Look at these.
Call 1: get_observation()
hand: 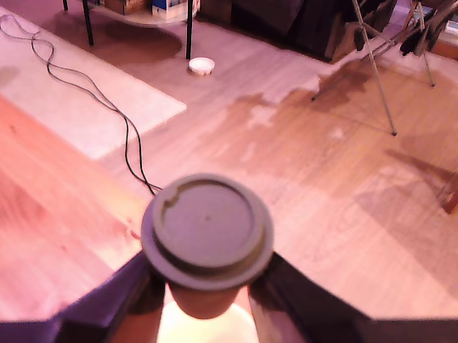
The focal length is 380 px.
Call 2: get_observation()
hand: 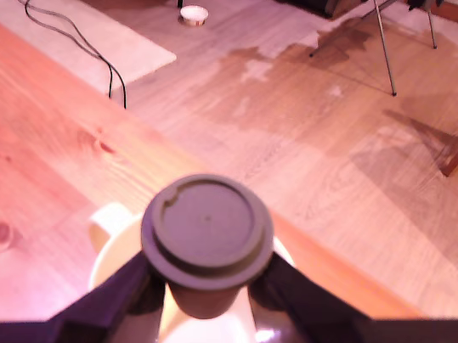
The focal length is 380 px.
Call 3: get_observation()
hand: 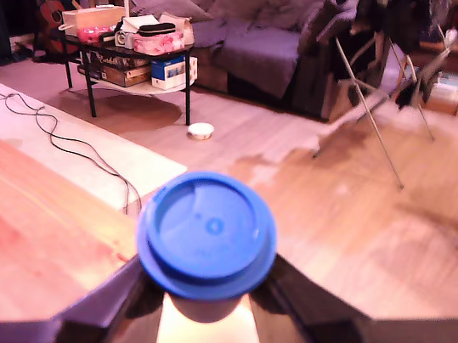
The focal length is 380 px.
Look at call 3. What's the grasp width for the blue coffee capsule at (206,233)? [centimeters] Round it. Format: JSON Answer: {"value_cm": 4}
